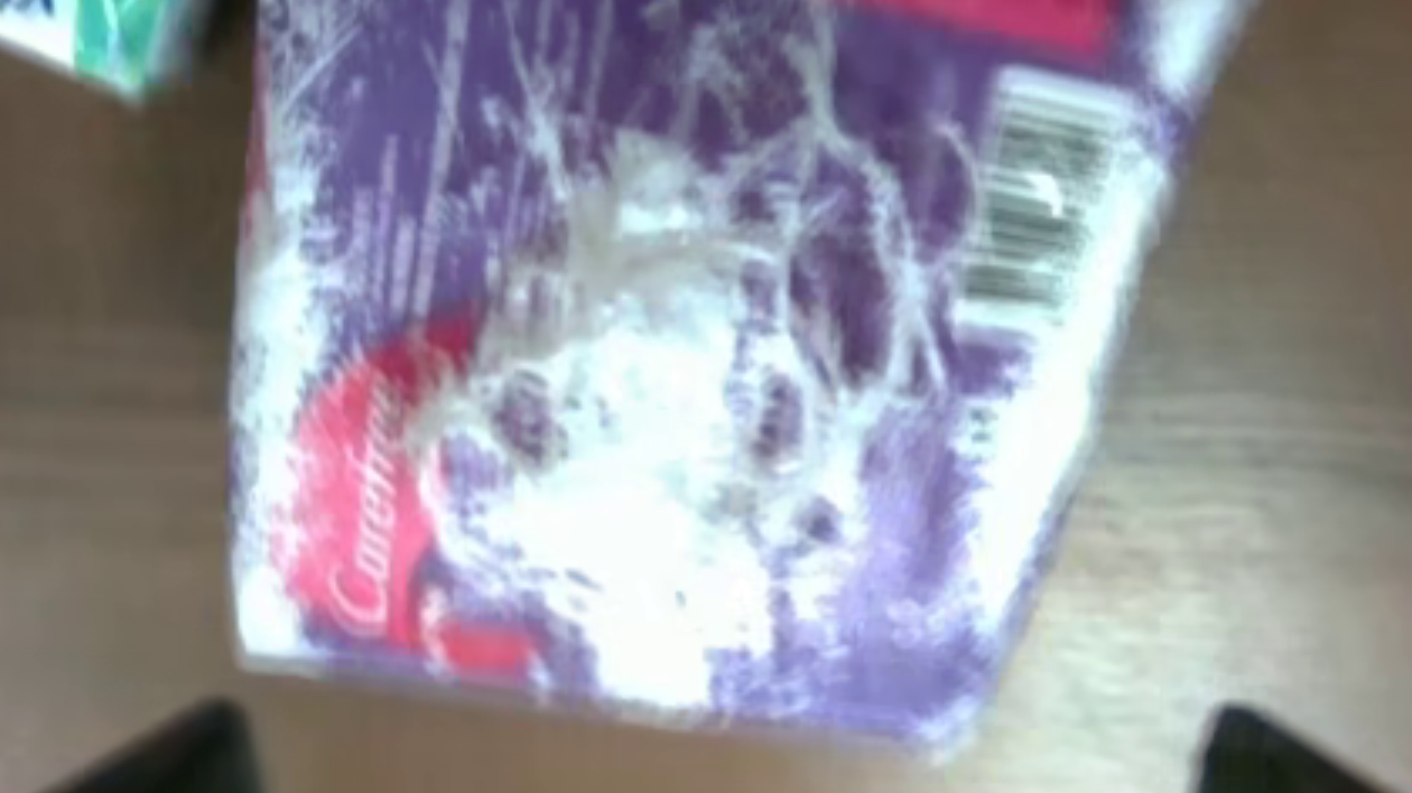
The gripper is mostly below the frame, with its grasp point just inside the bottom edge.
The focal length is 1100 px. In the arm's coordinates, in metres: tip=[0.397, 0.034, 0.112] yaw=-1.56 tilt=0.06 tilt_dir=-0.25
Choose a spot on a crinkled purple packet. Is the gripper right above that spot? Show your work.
Crinkled purple packet: at (734, 68)
Spot straight below the gripper: (715, 469)
Error right in the picture ≈ 0.003 m
Error up in the picture ≈ 0.052 m
Picture right, in the arm's axes = (cos(yaw), sin(yaw)) = (cos(-1.56), sin(-1.56)) = (0.011, -1.000)
Picture up, in the arm's axes = (-sin(yaw), cos(yaw)) = (1.000, 0.011)
Move = error right × picture right + error up × picture up = 0.003 × (0.011, -1.000) + 0.052 × (1.000, 0.011) = (0.052, -0.002) m
Goal = tip + move = (0.397, 0.034) + (0.052, -0.002) = (0.449, 0.032) m
Distance to move = √(0.052² + (-0.002)²) = 0.052 m
Lined up (within 0.02 m)? 0.052 ≥ 0.02, so no
